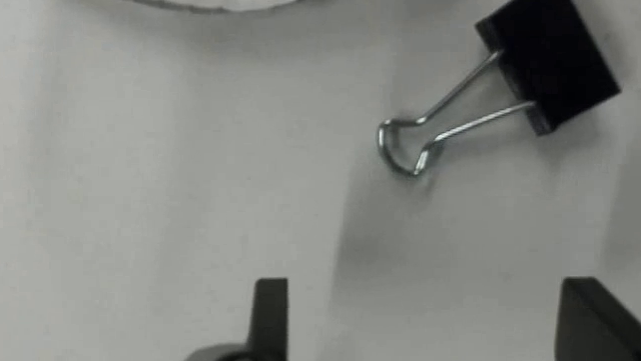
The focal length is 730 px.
1. Please verify whether the lens is less than 0.1m from the spot at (330, 91).
Nope
2. Measure the spot at (354, 249) to the spot at (472, 201), straight line. Use a full sentence.
Measured in 3D, the distance from the spot at (354, 249) to the spot at (472, 201) is 0.033m.
3. Estimate the distance from the camera to the spot at (10, 177). Tell me briefly.
The spot at (10, 177) lies at roughly 0.182m from the camera.
4. how far the spot at (619, 40) from the spot at (49, 10)
Use a full sentence.
The distance separating the spot at (619, 40) and the spot at (49, 10) is roughly 0.142m.
5. If you measured straight from the spot at (10, 177) to the spot at (330, 91) with a ruler, what would you get? Use a full sentence.
The distance separating the spot at (10, 177) and the spot at (330, 91) is roughly 0.084m.
6. Give me the range from the camera to the spot at (472, 201). Use a full sentence.
The camera sees the spot at (472, 201) at a depth of 0.193m.
